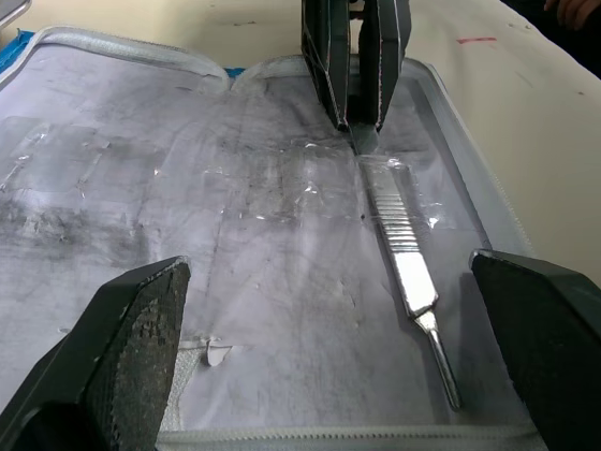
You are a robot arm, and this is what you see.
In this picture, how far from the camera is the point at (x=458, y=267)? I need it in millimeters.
I'd estimate 98 millimeters.
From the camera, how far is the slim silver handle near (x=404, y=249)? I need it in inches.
Approximately 4.0 inches.
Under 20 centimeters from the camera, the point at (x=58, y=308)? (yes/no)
Yes.
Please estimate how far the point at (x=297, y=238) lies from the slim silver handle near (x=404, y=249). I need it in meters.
Somewhere around 0.026 meters.
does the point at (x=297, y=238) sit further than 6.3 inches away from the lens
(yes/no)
No.
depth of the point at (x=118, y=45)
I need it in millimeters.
Roughly 165 millimeters.
